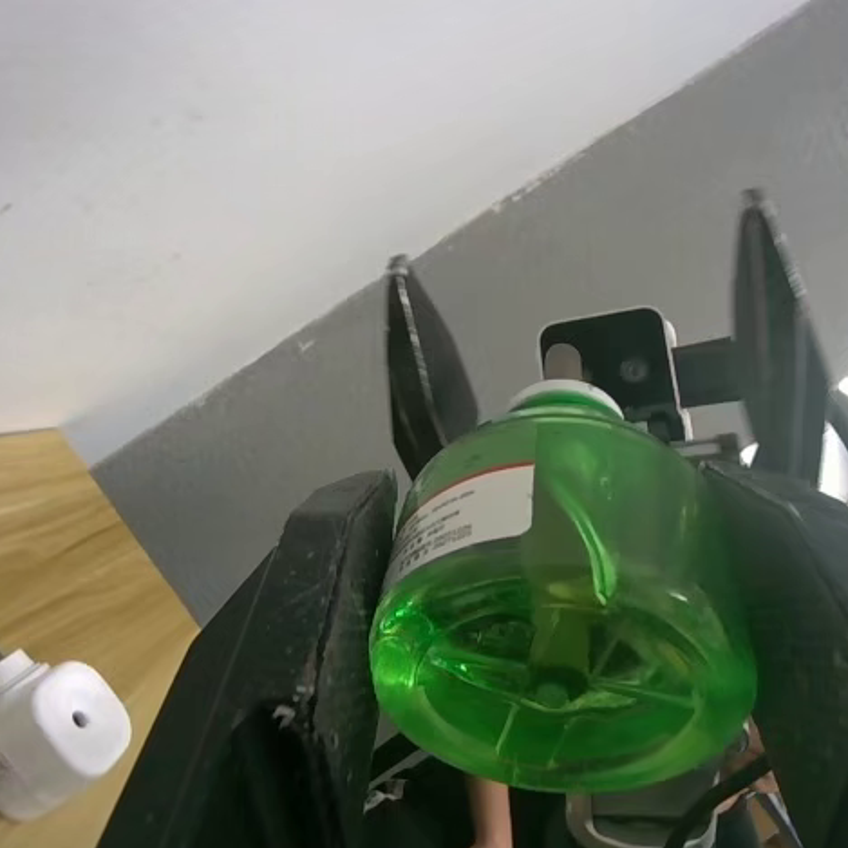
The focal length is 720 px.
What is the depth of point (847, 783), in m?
0.06
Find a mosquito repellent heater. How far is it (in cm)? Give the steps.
Pixel: (40, 733)
Endpoints: (43, 815), (47, 665)
Size in pixels = √((47 - 43)² + (815 - 665)²) = 150 px
Physical size ≈ 6.8 cm
Depth = focal length × physical size / size in pixels = 720 × 6.8 / 150 = 32.6 cm
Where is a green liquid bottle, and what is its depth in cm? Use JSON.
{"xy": [550, 612], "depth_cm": 7.3}
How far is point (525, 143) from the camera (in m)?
0.67
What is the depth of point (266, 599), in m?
0.07
